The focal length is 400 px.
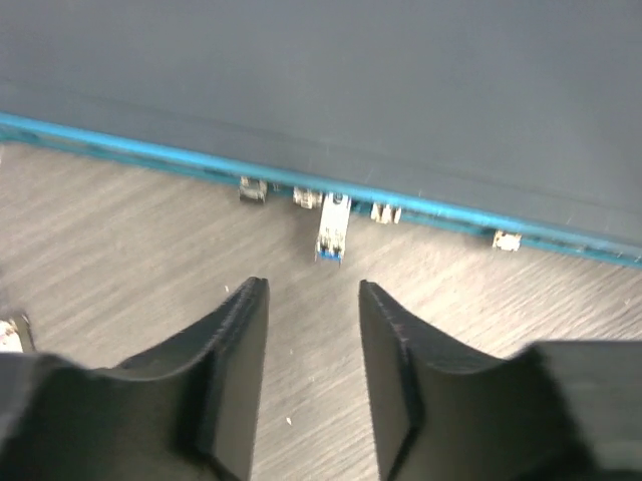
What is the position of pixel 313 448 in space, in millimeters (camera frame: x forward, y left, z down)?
(208, 5, 110)

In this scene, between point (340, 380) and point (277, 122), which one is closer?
point (277, 122)

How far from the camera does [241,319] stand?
0.10m

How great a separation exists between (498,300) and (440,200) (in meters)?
0.08

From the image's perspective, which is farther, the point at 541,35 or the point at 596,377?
the point at 541,35

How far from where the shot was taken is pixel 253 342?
0.381 ft

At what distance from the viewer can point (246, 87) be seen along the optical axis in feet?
0.60

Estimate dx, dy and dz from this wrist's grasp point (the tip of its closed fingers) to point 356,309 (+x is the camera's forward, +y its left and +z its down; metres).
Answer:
(0.068, -0.022, 0.018)

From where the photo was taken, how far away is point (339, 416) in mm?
211

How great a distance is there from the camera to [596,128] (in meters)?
0.19

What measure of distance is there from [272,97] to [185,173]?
70mm

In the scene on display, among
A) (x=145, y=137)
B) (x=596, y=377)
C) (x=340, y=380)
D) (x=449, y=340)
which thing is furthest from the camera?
(x=340, y=380)

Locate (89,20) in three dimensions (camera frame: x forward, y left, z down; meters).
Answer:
(0.183, 0.109, -0.104)

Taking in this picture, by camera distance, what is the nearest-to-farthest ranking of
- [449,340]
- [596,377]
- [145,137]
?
[596,377] → [449,340] → [145,137]

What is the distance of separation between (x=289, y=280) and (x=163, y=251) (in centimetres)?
7.1

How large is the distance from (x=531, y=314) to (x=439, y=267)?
0.06 m

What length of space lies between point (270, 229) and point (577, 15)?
19.1 cm

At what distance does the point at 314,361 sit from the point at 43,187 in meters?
0.18

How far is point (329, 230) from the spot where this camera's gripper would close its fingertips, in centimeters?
4.6

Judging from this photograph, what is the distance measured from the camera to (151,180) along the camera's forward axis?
218 millimetres

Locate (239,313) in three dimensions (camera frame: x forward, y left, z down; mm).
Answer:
(106, 22, 19)

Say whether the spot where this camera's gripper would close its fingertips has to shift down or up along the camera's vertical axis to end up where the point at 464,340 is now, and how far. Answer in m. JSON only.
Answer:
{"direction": "down", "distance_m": 0.036}

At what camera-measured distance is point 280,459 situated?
0.678 feet

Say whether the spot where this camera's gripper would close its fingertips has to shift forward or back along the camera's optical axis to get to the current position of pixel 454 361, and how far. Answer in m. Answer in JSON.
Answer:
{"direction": "back", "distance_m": 0.077}

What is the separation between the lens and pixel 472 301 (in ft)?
0.72

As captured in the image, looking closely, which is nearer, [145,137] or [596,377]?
[596,377]

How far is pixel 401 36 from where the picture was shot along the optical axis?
0.621 feet
